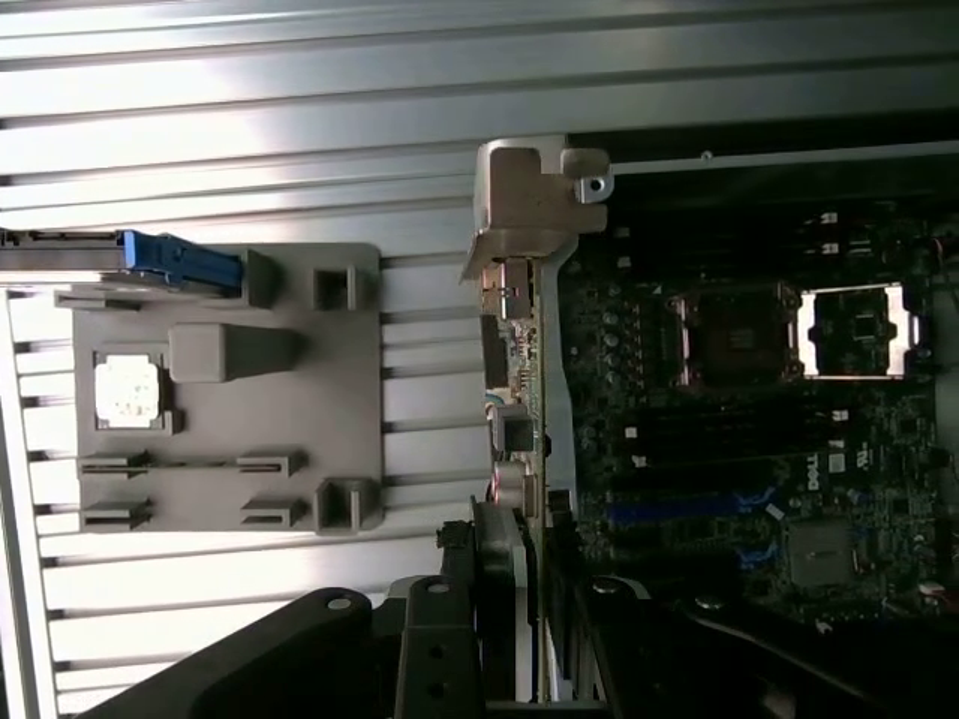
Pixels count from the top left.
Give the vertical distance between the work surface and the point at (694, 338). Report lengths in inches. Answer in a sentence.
It's 0.7 inches up.
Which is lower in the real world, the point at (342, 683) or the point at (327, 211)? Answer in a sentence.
The point at (327, 211) is lower.
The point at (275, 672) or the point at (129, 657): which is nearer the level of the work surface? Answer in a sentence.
The point at (129, 657) is lower.
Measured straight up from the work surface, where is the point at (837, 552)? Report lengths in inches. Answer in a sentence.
It's 0.7 inches up.
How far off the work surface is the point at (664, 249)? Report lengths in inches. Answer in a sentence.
It's 0.7 inches up.
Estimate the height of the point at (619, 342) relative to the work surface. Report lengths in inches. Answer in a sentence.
It's 0.6 inches up.
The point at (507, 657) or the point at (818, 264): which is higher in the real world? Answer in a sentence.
The point at (507, 657) is higher.
